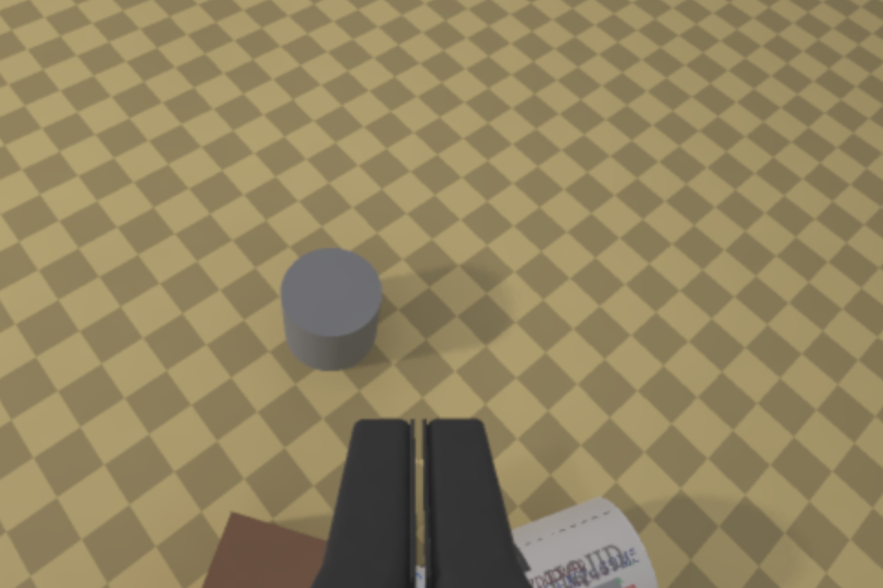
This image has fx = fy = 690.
Operator: left or right for pixel 797,114
Robot: For alignment with pixel 797,114, the direction of travel is right.
Operator: Which way and how far, on each of its three axes, should the hand travel to reach the battery?
Robot: Reaching the battery means the fingers travel 40 mm to the right, 80 mm down and 39 mm forward.
Operator: Do I correct left or right to get aligned with pixel 538,324?
Robot: For alignment with pixel 538,324, the direction of travel is right.
Operator: Determine how far the end effector tips are from pixel 378,210.
Robot: The separation between the fingertips and pixel 378,210 measures 174 mm.
Operator: With 50 mm more along my pointing direction, would I still be short of the cylinder?
Robot: yes
Operator: Please report the left/right offset of the cylinder from the gripper.
Robot: The left/right gap between the gripper fingers and the cylinder measures 26 mm to the left.
